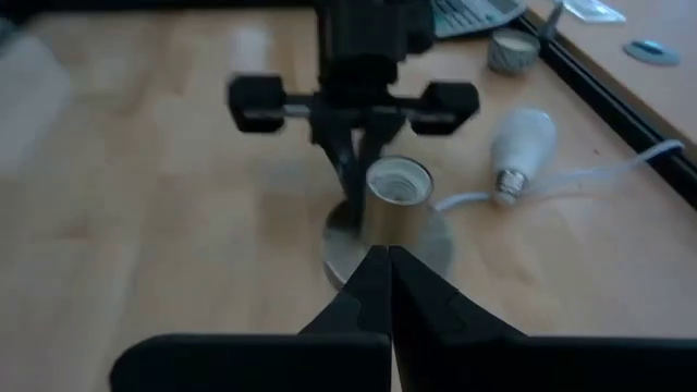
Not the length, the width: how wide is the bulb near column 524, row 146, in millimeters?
around 45mm

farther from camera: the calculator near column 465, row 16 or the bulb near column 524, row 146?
the calculator

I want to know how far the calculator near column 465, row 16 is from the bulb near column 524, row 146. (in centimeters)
around 32.6cm

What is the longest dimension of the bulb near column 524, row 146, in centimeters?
around 7.4cm

